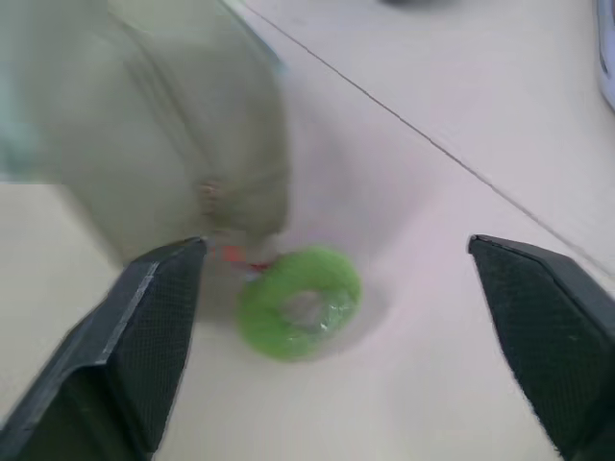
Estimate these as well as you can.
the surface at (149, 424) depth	67 mm
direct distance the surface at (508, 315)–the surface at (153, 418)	76 mm
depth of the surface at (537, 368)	73 mm
